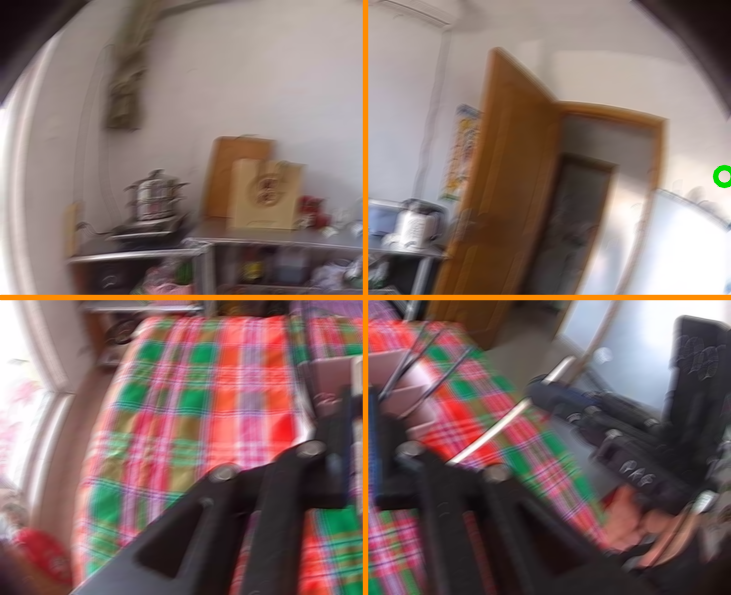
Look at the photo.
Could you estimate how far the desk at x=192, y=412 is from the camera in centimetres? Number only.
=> 34
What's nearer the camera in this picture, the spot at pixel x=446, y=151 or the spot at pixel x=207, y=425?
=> spot at pixel x=207, y=425
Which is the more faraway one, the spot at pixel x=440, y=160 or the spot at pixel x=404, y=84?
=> spot at pixel x=440, y=160
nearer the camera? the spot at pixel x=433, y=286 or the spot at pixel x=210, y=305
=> spot at pixel x=210, y=305
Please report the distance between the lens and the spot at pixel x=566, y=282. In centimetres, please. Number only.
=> 323
